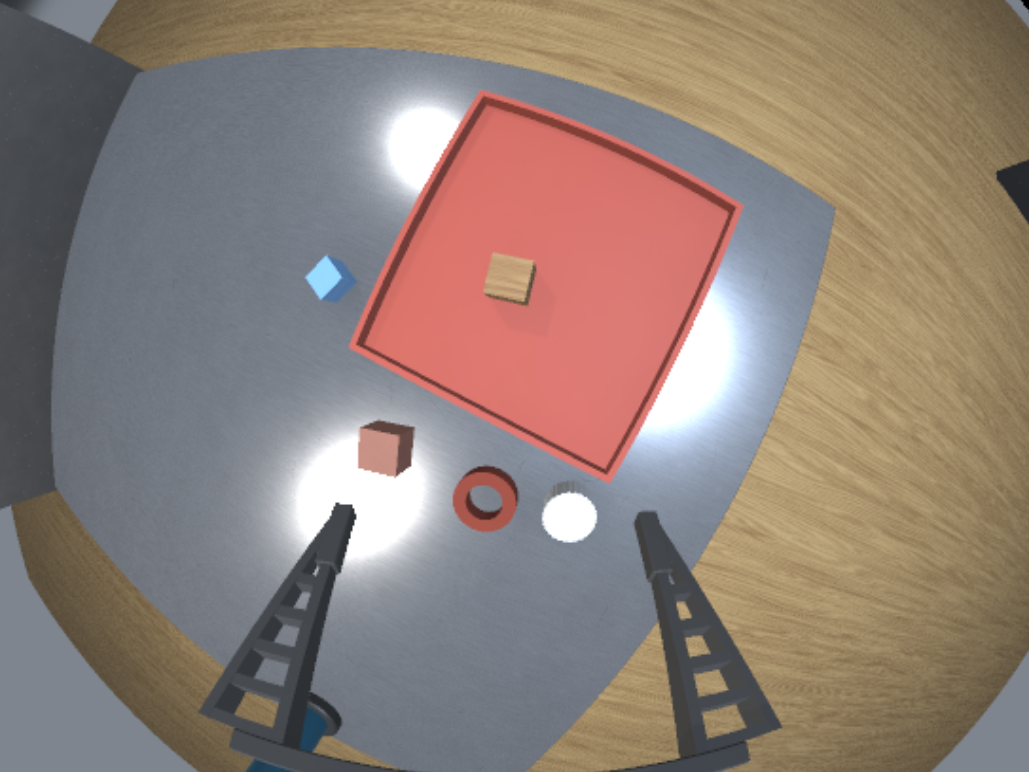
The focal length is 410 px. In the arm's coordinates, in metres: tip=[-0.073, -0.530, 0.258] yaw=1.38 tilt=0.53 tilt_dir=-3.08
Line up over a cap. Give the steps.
Cap: at (569, 511)
Spot straight below the gripper: (536, 413)
Error right in the picture ≈ 0.032 m
Error up in the picture ≈ -0.074 m
Picture right, in the arm's axes = (cos(yaw), sin(yaw)) = (cos(1.38), sin(1.38)) = (0.190, 0.982)
Picture up, in the arm's axes = (-sin(yaw), cos(yaw)) = (-0.982, 0.190)
Move = error right · picture right + error up · picture up = 0.032 · (0.190, 0.982) + (-0.074) · (-0.982, 0.190) = (0.079, 0.017) m
New position = tip + move = (-0.073, -0.530) + (0.079, 0.017) = (0.006, -0.513) m
Distance to move = √(0.079² + 0.017²) = 0.081 m
Lined up before the move (within 0.02 m)? 0.081 ≥ 0.02, so no
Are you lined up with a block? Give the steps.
Block: at (510, 279)
Spot straight below the gripper: (536, 413)
Error right in the picture ≈ -0.020 m
Error up in the picture ≈ 0.105 m
Picture right, in the arm's axes = (cos(yaw), sin(yaw)) = (cos(1.38), sin(1.38)) = (0.190, 0.982)
Picture up, in the arm's axes = (-sin(yaw), cos(yaw)) = (-0.982, 0.190)
Move = error right · picture right + error up · picture up = -0.020 · (0.190, 0.982) + 0.105 · (-0.982, 0.190) = (-0.107, 0.000) m
New position = tip + move = (-0.073, -0.530) + (-0.107, 0.000) = (-0.180, -0.530) m
Distance to move = √((-0.107)² + 0.000²) = 0.107 m
Lined up (within 0.02 m)? 0.107 ≥ 0.02, so no
